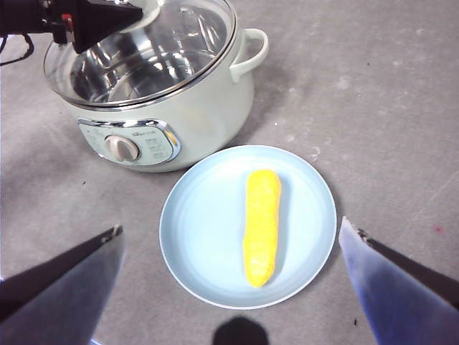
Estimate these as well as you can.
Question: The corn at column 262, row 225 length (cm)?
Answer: 12.8 cm

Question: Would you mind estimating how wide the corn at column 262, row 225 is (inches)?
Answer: 1.3 in

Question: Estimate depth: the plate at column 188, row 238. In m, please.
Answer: 0.378 m

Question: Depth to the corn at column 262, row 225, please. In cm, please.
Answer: 33.9 cm

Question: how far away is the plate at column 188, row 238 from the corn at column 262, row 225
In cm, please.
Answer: 9.4 cm

